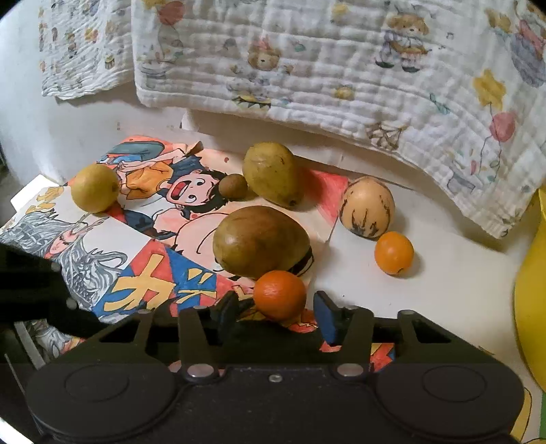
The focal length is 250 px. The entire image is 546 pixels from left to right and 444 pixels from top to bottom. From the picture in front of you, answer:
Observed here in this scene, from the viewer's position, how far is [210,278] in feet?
0.62

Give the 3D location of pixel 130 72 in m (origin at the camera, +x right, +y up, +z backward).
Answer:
(-0.194, 0.216, -0.248)

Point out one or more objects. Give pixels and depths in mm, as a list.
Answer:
- white printed cloth (307, 68): 184 mm
- cartoon poster (143, 287): 177 mm
- white table (444, 290): 183 mm
- small orange (280, 294): 150 mm
- pale striped fruit (368, 207): 203 mm
- yellow round fruit (96, 188): 215 mm

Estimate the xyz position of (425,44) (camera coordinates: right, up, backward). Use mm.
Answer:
(113, 145, -127)

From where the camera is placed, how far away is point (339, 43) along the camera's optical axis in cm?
16.0

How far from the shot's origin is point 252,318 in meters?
0.16

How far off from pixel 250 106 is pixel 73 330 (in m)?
0.23

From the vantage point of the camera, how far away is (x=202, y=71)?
0.20 m

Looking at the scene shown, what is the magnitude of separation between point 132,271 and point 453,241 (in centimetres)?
30.9

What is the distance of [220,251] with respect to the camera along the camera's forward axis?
0.542 ft

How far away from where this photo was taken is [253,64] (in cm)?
19.4

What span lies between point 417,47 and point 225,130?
0.731 ft

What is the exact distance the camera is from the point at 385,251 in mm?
189

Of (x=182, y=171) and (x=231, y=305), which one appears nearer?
(x=231, y=305)

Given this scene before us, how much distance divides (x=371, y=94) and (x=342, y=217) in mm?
112

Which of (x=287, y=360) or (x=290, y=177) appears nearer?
(x=287, y=360)

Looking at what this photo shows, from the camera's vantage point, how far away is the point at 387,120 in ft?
0.61
